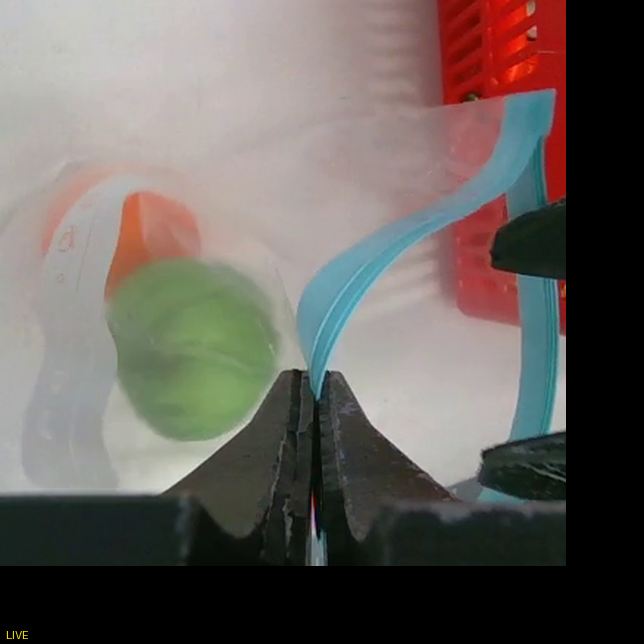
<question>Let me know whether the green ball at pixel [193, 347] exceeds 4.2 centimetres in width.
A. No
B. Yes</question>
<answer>B</answer>
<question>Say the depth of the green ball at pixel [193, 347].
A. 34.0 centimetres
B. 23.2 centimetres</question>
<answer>A</answer>
